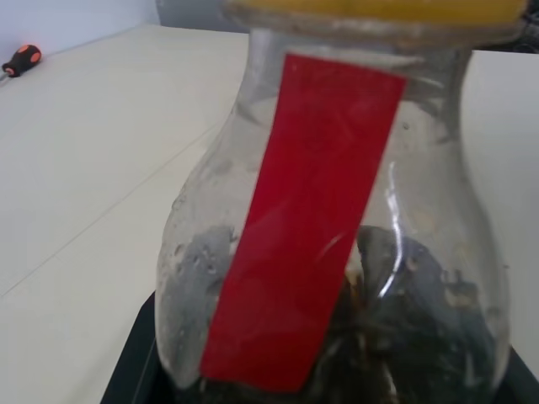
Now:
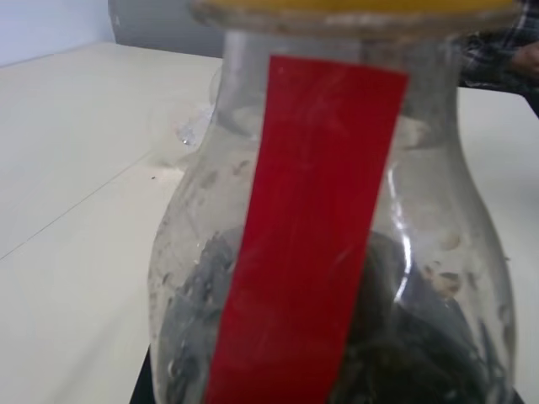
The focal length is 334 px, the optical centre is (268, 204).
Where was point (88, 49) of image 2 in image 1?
[135, 32]
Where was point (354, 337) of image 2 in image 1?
on the gripper
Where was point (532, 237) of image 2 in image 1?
out of view
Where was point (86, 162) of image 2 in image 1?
[143, 139]
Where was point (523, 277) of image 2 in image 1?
out of view
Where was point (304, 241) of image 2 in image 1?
on the gripper
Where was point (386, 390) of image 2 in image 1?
on the gripper
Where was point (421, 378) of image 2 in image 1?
on the gripper
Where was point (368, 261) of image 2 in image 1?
on the gripper
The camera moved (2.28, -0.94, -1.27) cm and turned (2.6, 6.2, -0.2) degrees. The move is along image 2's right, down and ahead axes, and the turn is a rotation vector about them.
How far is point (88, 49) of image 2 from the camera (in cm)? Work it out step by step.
In image 1: (135, 32)
Lens distortion: small
Corrected for the turn = (135, 32) rotated by (-2.6, -6.2, 0.2) degrees = (95, 42)
Parallax in x = 95 - 88 = 7 px, too small to triangulate
Estimated depth ~ 74.6 cm
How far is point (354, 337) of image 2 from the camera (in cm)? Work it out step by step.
In image 1: it moves with the camera, so can't triangulate
Estimated depth ~ 6.8 cm
